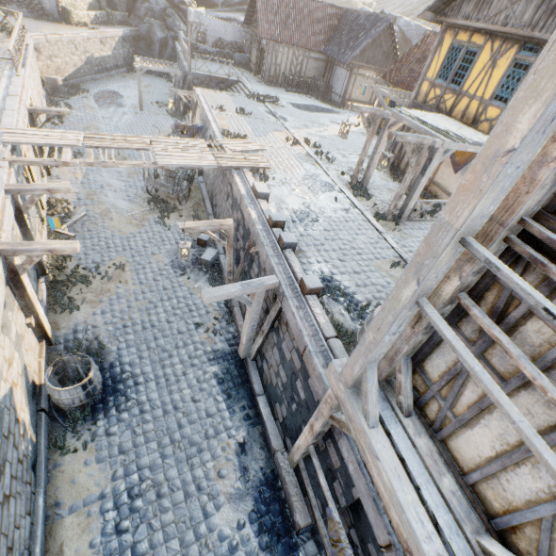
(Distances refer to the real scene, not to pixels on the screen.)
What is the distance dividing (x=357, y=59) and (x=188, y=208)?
17.7 meters

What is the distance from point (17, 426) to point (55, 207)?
9907mm

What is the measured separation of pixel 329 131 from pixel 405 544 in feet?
62.0

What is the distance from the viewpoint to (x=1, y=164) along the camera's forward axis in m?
8.41

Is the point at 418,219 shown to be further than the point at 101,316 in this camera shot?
Yes

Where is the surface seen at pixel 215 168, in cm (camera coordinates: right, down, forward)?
(-230, -406, 1104)

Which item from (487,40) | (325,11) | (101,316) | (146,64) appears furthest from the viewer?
(325,11)

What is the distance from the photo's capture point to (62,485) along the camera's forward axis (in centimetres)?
636

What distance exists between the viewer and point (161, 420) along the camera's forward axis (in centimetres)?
763

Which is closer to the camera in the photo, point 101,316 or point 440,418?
point 440,418

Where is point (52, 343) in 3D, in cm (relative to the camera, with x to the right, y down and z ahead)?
(-620, 178, 851)

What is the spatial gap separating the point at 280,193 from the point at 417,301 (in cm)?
841

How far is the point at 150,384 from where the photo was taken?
8311 mm

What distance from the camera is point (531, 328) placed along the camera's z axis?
2952 millimetres

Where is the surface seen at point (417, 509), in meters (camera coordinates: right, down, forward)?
(1.61, 2.64, 3.50)

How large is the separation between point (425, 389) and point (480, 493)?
123 centimetres

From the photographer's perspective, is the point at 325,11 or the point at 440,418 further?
the point at 325,11

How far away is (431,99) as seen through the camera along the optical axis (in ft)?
41.8

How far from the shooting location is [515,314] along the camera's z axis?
9.98 ft

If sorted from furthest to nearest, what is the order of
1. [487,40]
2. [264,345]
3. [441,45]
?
[441,45] → [487,40] → [264,345]

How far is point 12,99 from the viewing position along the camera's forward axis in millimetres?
11744

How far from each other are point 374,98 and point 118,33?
81.5ft

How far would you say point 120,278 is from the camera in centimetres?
1077
